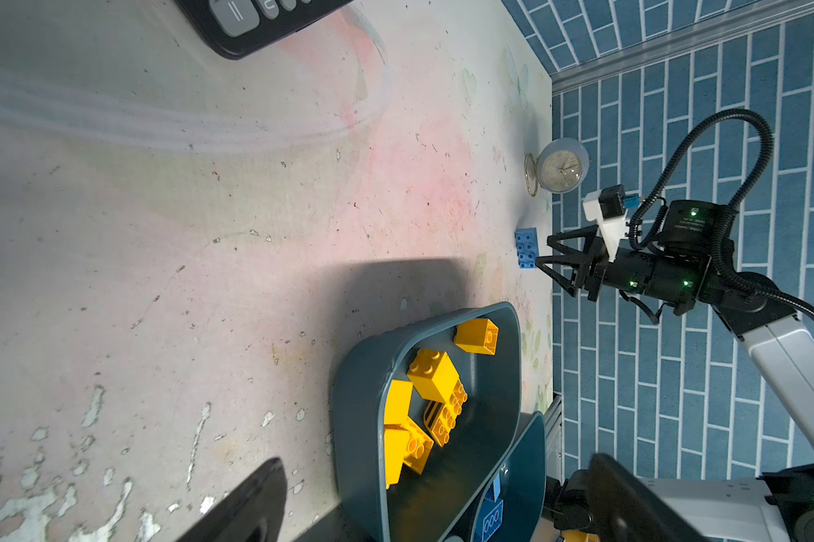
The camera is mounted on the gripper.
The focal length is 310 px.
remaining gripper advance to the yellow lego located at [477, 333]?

About 236 mm, forward only.

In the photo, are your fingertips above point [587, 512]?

Yes.

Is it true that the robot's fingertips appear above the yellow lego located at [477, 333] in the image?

No.

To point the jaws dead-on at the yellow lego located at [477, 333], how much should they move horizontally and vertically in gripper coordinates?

Go 49 mm right and 118 mm down.

